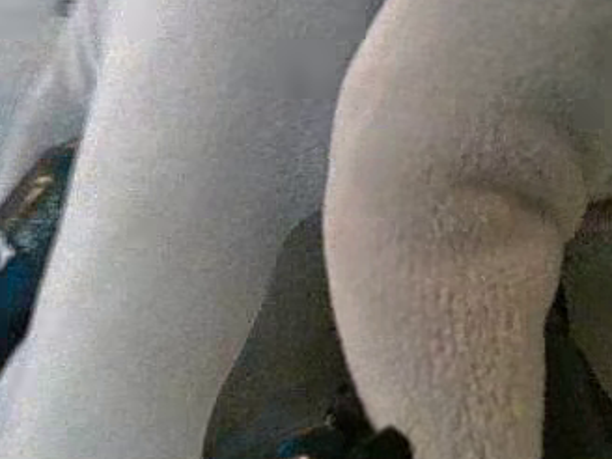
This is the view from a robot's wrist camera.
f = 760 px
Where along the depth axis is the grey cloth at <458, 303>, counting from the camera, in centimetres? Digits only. 5.8
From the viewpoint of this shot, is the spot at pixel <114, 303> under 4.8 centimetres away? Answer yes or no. no
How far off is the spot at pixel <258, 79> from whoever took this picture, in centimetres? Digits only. 9.2
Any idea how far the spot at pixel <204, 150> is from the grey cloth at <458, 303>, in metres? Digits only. 0.046
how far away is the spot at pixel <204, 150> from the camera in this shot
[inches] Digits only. 3.7
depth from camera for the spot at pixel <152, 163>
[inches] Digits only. 3.8
